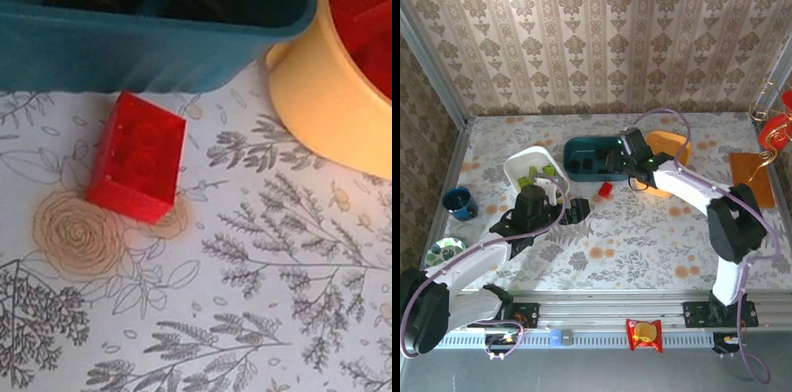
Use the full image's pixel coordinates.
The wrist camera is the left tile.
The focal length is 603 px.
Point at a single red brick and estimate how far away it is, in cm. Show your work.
Location: (136, 156)
Endpoints: (123, 216), (156, 106)
Size in the image = sqrt((156 - 123)^2 + (216 - 106)^2) = 115 px
Actual size ≈ 5.2 cm
Depth = focal length * actual size / size in the image = 603 * 5.2 / 115 = 27.3 cm
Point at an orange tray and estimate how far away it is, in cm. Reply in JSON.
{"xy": [364, 96], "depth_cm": 28.8}
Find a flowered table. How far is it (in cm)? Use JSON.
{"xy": [334, 375], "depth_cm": 28.9}
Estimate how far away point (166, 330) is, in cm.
25.0
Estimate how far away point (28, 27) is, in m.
0.199
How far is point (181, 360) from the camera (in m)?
0.248
